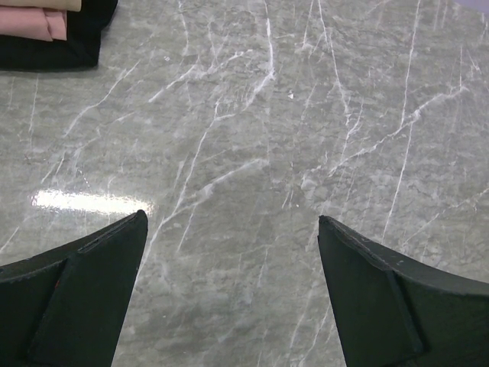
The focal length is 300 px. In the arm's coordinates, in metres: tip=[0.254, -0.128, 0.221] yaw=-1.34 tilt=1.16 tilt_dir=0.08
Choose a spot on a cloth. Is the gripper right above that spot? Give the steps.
Cloth: at (36, 23)
Spot straight below the gripper: (179, 244)
Offset right in the image ≈ -0.160 m
Offset up in the image ≈ 0.206 m
Image right, in the arm's axes = (cos(yaw), sin(yaw)) = (cos(-1.34), sin(-1.34)) = (0.229, -0.973)
Image up, in the arm's axes = (-sin(yaw), cos(yaw)) = (0.973, 0.229)
Move = offset right × image right + offset up × image up = -0.160 × (0.229, -0.973) + 0.206 × (0.973, 0.229) = (0.164, 0.203) m
New position = tip + move = (0.254, -0.128) + (0.164, 0.203) = (0.418, 0.075) m
Distance to move = √(0.164² + 0.203²) = 0.261 m
Lined up (within 0.02 m)? 0.261 ≥ 0.02, so no
